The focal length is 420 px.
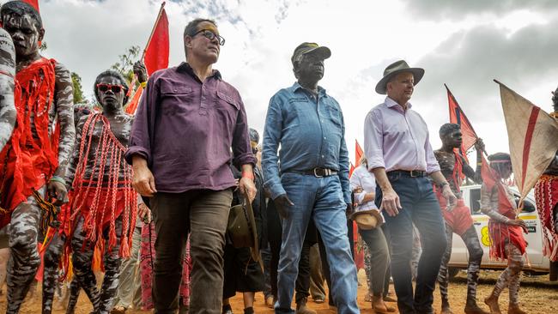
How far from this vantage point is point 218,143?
9.23 feet

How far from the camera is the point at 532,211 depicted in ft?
26.9

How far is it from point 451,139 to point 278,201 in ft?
11.2

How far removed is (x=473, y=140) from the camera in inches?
315

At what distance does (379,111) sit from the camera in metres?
4.02

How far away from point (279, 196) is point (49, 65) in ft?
6.47

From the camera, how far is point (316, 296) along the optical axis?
6395mm

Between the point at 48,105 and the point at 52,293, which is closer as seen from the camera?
the point at 48,105

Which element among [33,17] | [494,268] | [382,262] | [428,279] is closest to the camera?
[33,17]

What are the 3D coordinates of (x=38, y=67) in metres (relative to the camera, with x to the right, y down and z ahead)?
(-1.68, -0.63, 2.97)

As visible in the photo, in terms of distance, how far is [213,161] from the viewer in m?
2.72

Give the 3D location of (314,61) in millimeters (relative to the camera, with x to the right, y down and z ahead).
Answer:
(331, -890, 3951)

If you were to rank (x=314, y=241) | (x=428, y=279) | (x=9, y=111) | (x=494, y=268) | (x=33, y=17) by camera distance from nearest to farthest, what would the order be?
(x=9, y=111)
(x=33, y=17)
(x=428, y=279)
(x=314, y=241)
(x=494, y=268)

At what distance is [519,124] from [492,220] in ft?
5.54

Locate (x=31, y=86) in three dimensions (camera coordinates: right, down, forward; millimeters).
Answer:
(-1697, -485, 2912)

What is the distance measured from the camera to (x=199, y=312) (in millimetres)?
2340

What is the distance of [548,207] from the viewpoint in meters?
4.60

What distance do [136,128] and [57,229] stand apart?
1.72 meters

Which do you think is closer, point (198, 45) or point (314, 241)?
point (198, 45)

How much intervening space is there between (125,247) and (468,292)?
397 centimetres

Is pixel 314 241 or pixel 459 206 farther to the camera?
pixel 459 206

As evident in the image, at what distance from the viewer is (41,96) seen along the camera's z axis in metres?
2.98

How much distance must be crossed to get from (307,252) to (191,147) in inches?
103
